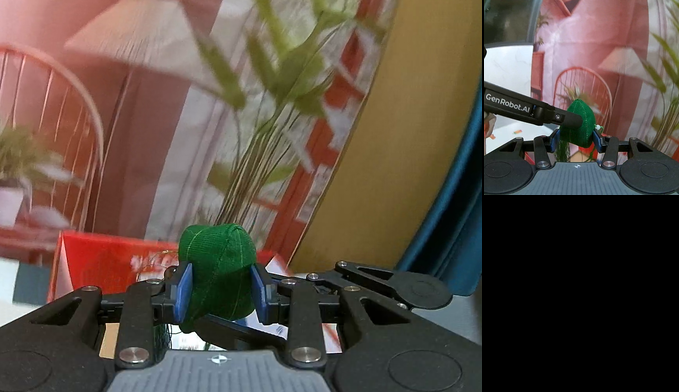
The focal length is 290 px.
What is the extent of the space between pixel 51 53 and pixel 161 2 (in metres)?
0.190

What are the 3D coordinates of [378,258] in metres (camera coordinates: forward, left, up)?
(0.720, -0.379, -0.169)

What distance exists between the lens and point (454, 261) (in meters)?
0.495

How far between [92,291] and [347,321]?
0.084 m

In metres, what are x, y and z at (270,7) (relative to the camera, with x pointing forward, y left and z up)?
(0.443, -0.058, 0.337)

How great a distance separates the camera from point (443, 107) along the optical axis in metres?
0.580

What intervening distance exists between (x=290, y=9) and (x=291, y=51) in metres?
0.086

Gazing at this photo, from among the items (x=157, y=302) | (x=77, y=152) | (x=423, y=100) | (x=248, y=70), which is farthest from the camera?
(x=423, y=100)

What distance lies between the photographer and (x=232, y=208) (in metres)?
0.619

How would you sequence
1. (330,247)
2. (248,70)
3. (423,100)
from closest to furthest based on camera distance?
1. (248,70)
2. (423,100)
3. (330,247)

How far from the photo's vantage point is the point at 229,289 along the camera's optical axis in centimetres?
14.4

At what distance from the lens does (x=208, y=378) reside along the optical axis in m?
0.052

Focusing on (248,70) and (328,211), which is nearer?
(248,70)

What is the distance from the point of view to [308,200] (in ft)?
2.258

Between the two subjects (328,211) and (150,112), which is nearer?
(150,112)

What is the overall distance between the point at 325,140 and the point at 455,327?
56.3cm

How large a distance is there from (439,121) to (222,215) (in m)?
0.587

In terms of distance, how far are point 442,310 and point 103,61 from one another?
500 mm

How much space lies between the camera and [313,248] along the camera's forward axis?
752 mm

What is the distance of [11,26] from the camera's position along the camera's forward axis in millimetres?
288

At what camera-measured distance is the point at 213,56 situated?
454mm

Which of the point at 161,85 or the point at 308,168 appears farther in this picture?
the point at 308,168

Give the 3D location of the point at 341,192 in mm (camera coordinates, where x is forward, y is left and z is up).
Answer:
(696, -250, 8)
